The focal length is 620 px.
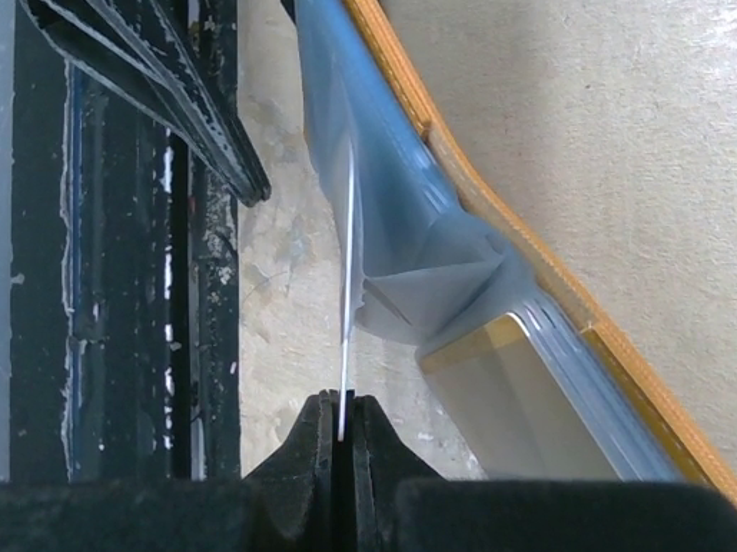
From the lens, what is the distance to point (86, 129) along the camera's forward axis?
0.939ft

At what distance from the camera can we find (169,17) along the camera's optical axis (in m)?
0.136

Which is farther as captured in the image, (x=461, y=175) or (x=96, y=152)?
(x=96, y=152)

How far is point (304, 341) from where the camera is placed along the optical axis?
23.1 centimetres

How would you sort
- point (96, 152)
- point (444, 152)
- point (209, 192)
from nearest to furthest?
point (444, 152) < point (209, 192) < point (96, 152)

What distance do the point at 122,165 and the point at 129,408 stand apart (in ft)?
0.358

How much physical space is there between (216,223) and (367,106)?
16.3 centimetres

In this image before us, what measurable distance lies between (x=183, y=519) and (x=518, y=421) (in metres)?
0.097

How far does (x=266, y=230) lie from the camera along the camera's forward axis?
0.789ft

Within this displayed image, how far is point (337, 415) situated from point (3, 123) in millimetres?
288

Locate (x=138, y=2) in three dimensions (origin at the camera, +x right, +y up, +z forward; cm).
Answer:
(-5.1, 6.0, 13.4)

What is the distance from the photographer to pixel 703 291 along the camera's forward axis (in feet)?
0.546

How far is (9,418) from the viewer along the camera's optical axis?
1.026 feet

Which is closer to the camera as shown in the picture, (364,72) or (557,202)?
(364,72)

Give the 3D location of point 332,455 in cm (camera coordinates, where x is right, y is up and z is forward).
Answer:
(-0.6, -2.8, 9.8)

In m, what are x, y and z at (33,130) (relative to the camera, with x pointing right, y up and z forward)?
(-0.168, 0.073, 0.305)

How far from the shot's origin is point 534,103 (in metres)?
0.189

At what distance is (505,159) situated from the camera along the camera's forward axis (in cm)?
19.3

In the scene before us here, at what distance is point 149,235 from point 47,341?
3.26 inches

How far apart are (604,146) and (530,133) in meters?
0.022

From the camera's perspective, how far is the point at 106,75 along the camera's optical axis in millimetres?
171

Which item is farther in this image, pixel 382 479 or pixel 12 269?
pixel 12 269

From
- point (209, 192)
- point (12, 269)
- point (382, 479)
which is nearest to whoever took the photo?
point (382, 479)
